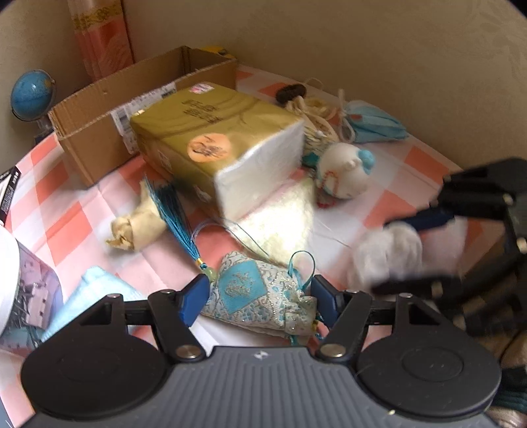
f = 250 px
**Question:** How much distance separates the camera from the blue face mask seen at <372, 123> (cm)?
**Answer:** 24 cm

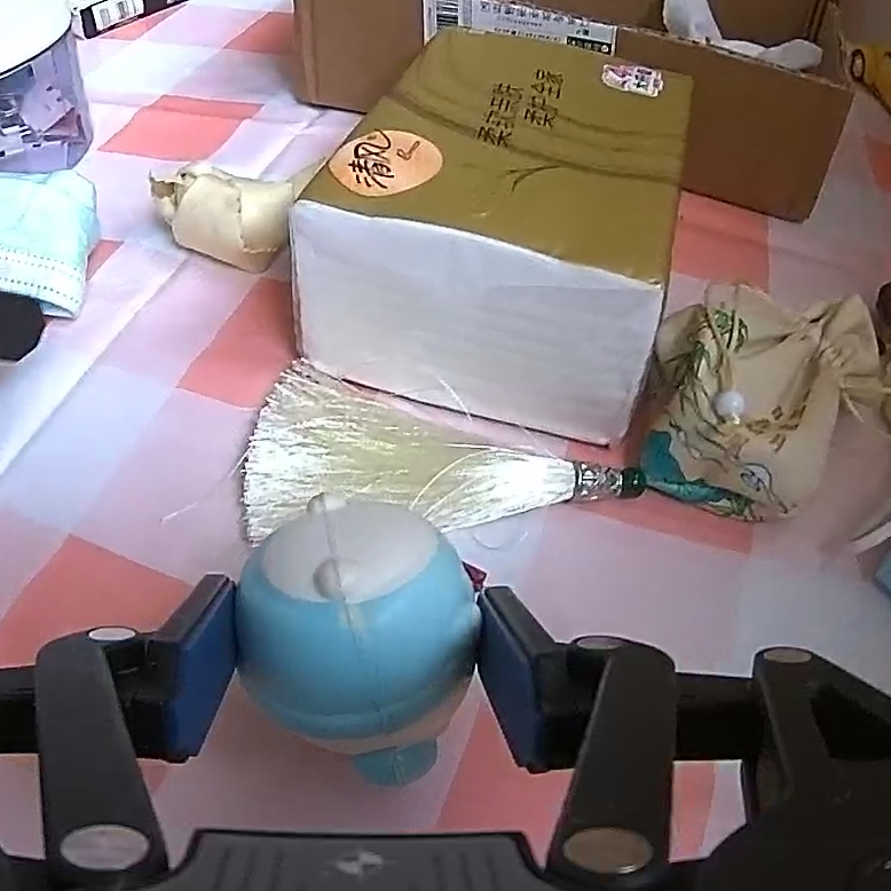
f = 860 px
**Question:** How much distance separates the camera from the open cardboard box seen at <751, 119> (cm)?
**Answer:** 29 cm

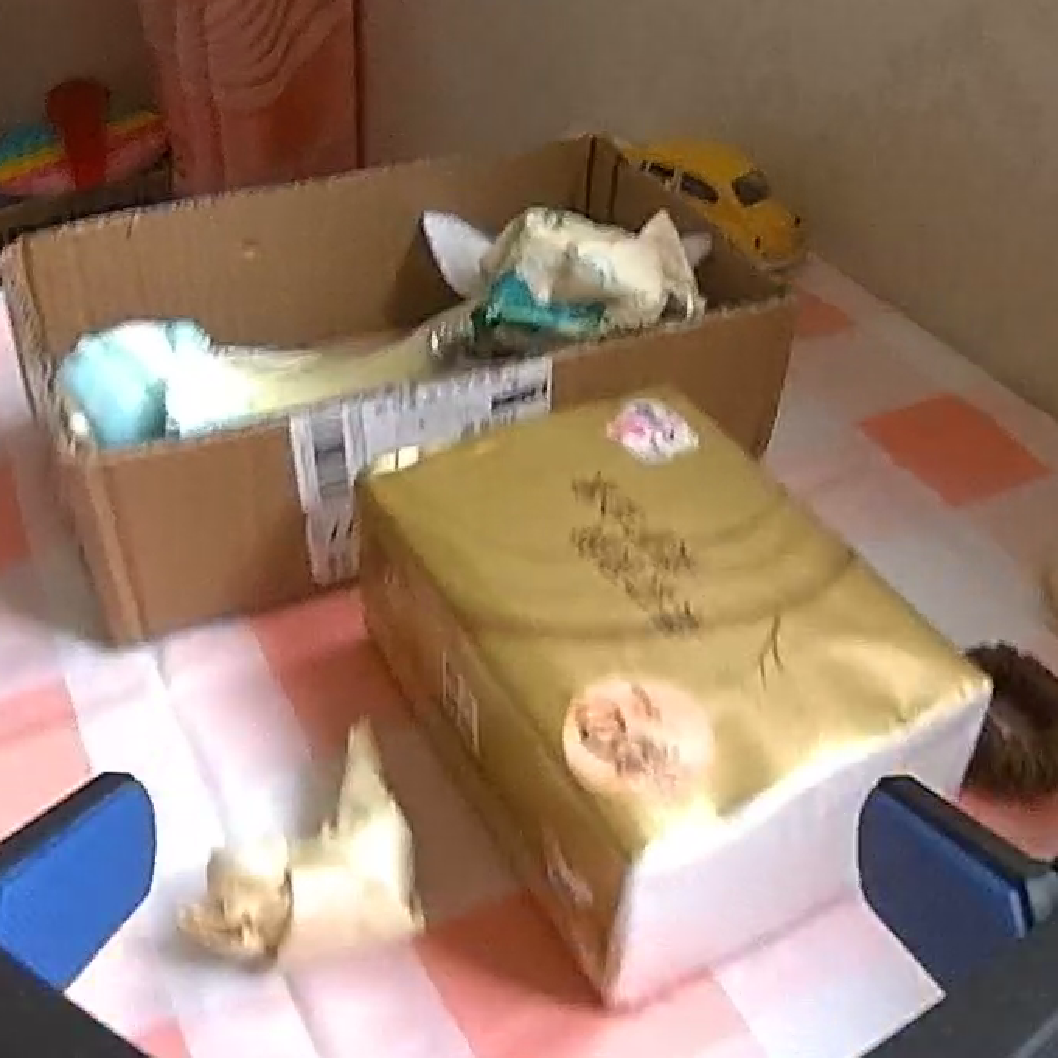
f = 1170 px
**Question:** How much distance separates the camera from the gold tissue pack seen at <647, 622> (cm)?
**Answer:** 25 cm

